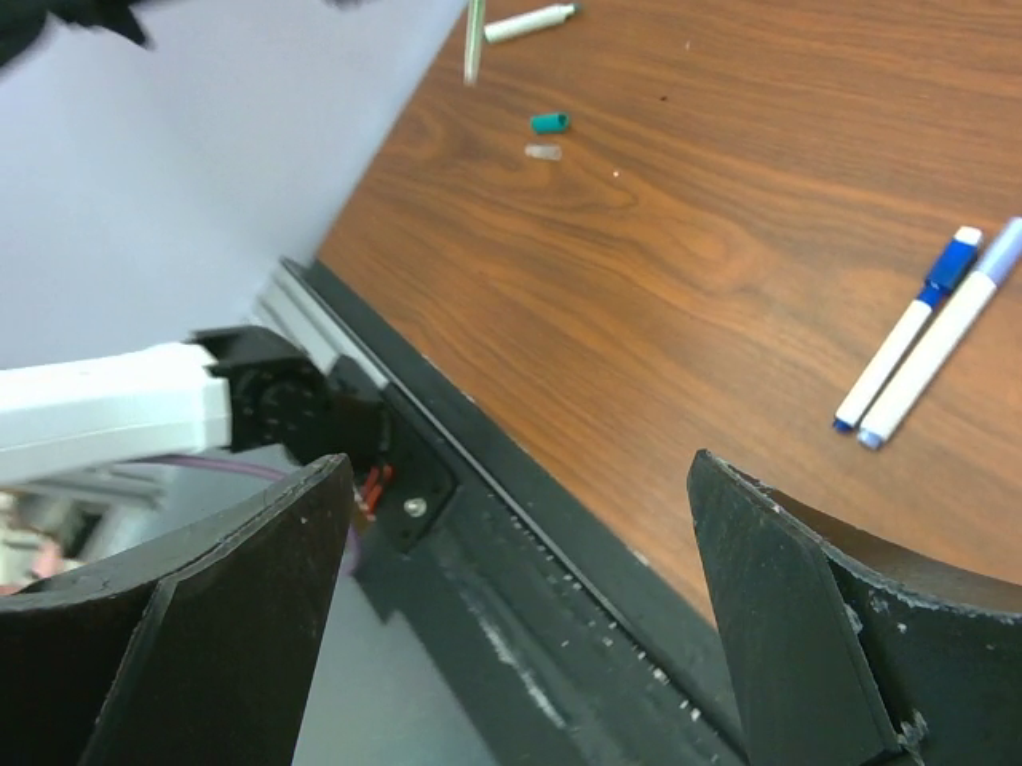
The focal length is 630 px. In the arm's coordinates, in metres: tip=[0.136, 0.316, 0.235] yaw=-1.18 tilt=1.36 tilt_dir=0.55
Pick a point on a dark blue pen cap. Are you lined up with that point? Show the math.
Dark blue pen cap: at (955, 259)
Where the gripper would land if it went straight down: (790, 574)
Error right in the image: about 0.103 m
Error up in the image: about 0.130 m
Image right, in the arm's axes = (cos(yaw), sin(yaw)) = (cos(-1.18), sin(-1.18)) = (0.381, -0.925)
Image up, in the arm's axes = (-sin(yaw), cos(yaw)) = (0.925, 0.381)
Move = error right * image right + error up * image up = 0.103 * (0.381, -0.925) + 0.130 * (0.925, 0.381) = (0.159, -0.046) m
Target = tip + move = (0.136, 0.316) + (0.159, -0.046) = (0.295, 0.270) m
Distance to move = sqrt(0.159^2 + (-0.046)^2) = 0.166 m
Lined up (within 0.02 m)? 0.166 >= 0.02, so no
